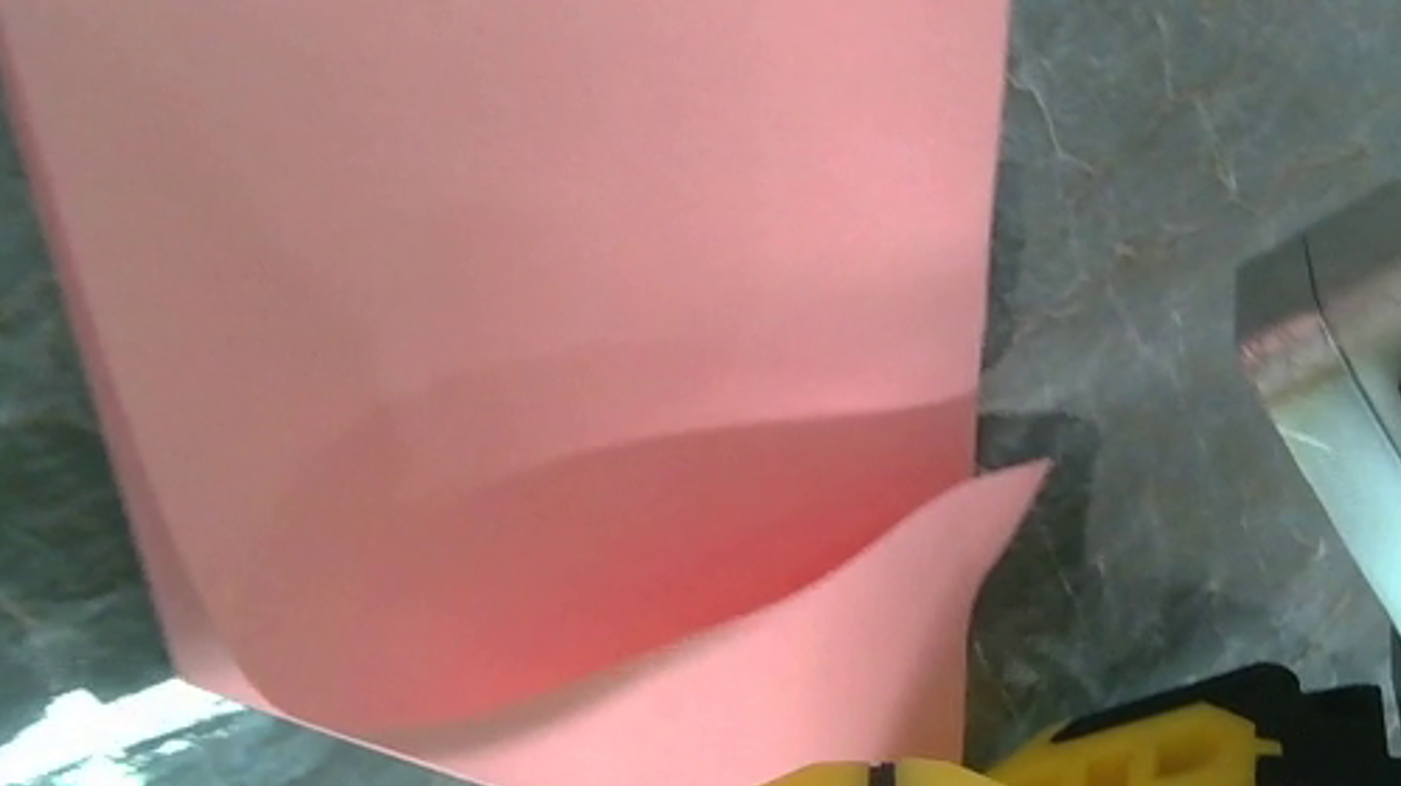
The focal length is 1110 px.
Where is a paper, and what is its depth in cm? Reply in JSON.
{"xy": [543, 178], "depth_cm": 10.7}
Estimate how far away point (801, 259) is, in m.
0.128
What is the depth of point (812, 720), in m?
0.150
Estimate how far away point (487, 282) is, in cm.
10.7
